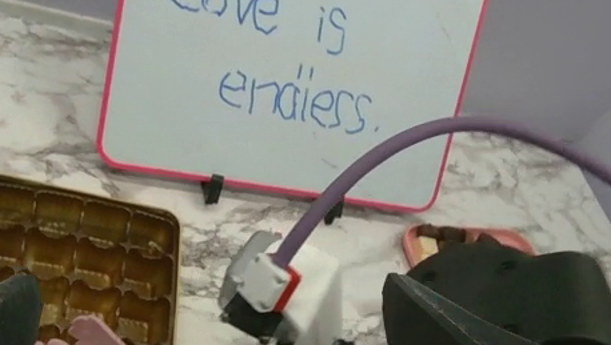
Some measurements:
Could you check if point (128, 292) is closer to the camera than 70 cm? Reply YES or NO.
YES.
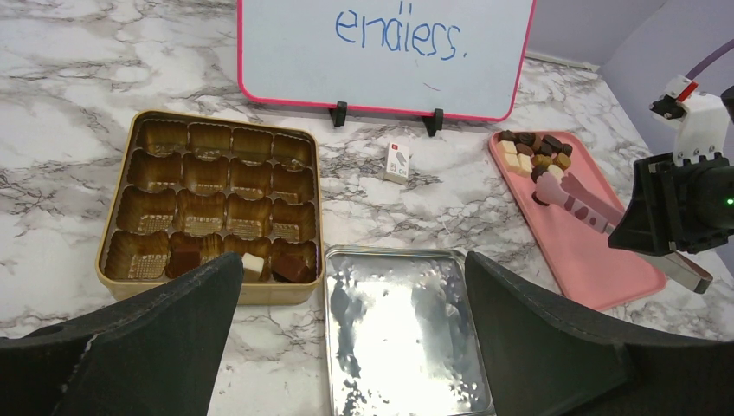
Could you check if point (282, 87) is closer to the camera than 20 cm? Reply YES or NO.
NO.
